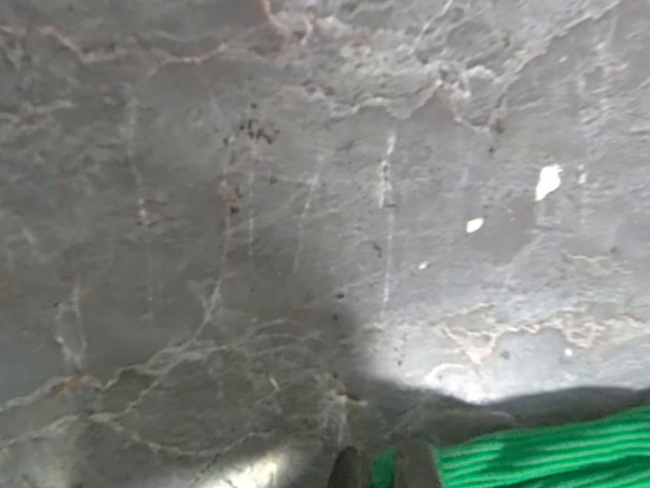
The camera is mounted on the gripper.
In this image, the depth of pixel [214, 365] is roughly 0.102 m.
In this image, the depth of pixel [541, 379] is roughly 0.115 m.
In this image, the depth of pixel [120, 287] is roughly 0.096 m.
In this image, the depth of pixel [242, 52] is roughly 0.089 m.
